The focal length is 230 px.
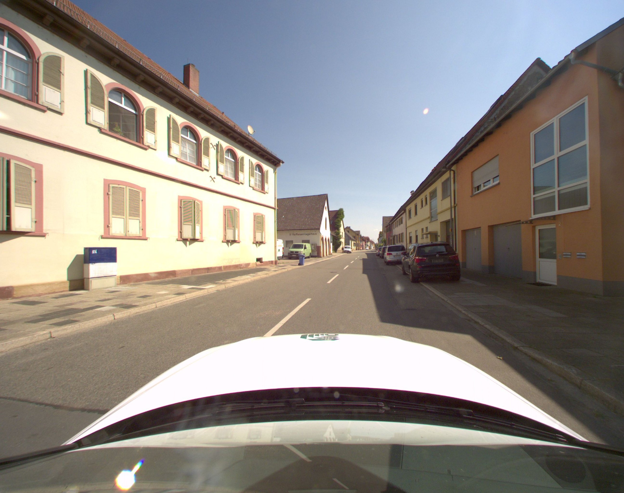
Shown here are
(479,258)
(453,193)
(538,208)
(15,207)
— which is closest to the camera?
(15,207)

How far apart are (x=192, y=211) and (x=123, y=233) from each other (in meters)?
3.07

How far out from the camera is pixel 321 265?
62.9 ft

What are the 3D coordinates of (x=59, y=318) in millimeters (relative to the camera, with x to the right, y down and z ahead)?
(-5101, 1439, 4631)

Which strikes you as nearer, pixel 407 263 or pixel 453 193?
pixel 407 263

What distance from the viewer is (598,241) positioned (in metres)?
6.17

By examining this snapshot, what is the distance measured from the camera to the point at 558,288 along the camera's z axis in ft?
23.8

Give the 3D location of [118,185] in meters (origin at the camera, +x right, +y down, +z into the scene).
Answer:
(-7.36, -2.18, 8.67)

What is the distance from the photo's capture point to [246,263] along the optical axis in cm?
1543

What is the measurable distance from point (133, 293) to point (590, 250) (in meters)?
13.3

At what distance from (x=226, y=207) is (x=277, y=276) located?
5330mm

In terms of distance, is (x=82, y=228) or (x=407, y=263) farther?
(x=407, y=263)

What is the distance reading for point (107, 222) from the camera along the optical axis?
8.35 m

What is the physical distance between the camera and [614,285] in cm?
604

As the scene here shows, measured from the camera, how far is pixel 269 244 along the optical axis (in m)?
18.1

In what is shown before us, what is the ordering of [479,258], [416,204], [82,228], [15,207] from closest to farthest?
[15,207] → [82,228] → [479,258] → [416,204]

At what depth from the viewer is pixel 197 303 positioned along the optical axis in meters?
6.43

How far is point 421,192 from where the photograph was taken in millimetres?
22613

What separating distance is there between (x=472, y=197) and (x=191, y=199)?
1493 cm

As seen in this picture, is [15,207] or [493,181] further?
[493,181]

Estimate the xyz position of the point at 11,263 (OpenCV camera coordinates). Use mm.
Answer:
(-8271, 506, 6331)

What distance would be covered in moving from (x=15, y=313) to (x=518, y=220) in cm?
1520

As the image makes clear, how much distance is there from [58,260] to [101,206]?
2.10 m
